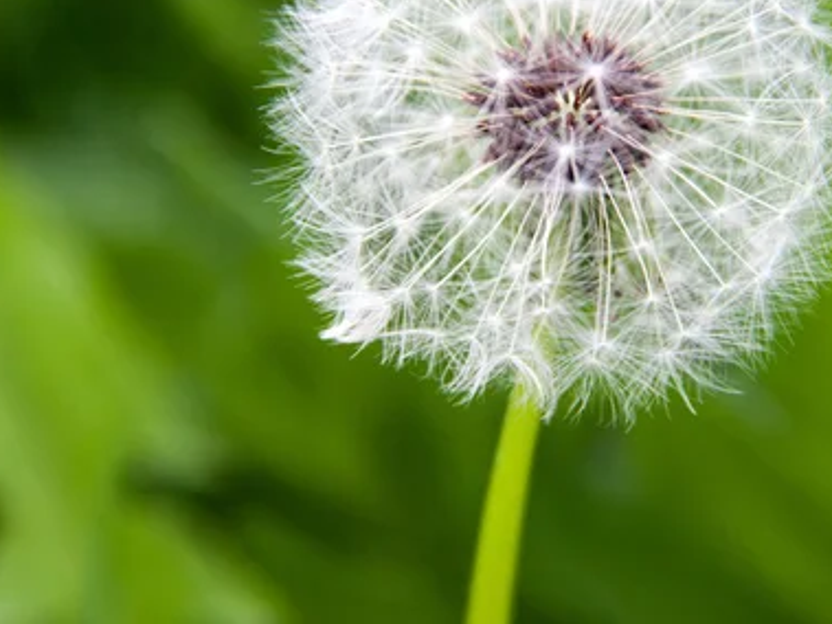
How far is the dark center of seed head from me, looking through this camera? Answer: The depth is 19.8 centimeters.
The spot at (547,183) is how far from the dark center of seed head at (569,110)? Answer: Around 0.6 centimeters, point to point.
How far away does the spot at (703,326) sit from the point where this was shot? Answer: Close to 19.9 centimeters.
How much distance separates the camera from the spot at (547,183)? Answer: I'd estimate 19.5 centimeters.
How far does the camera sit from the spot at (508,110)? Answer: It's about 20.0 centimeters away.
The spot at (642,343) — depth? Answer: I'd estimate 19.9 centimeters.
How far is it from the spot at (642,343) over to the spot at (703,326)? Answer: It comes to 0.5 centimeters.
